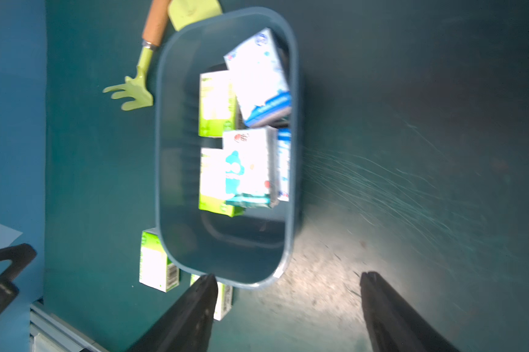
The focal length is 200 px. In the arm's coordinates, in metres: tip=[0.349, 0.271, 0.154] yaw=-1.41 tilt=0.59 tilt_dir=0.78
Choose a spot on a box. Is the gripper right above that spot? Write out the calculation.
Box: pixel (159, 271)
Spot straight below the gripper: (332, 223)
Offset right in the image ≈ -0.234 m
Offset up in the image ≈ -0.080 m
Image right, in the arm's axes = (cos(yaw), sin(yaw)) = (cos(-1.41), sin(-1.41)) = (0.160, -0.987)
Image up, in the arm's axes = (-sin(yaw), cos(yaw)) = (0.987, 0.160)
Move = offset right * image right + offset up * image up = -0.234 * (0.160, -0.987) + (-0.080) * (0.987, 0.160) = (-0.116, 0.218) m
Goal = tip + move = (0.349, 0.271) + (-0.116, 0.218) = (0.233, 0.489) m
Length of the move = sqrt((-0.116)^2 + 0.218^2) = 0.247 m
Lined up (within 0.02 m)? 0.247 >= 0.02, so no
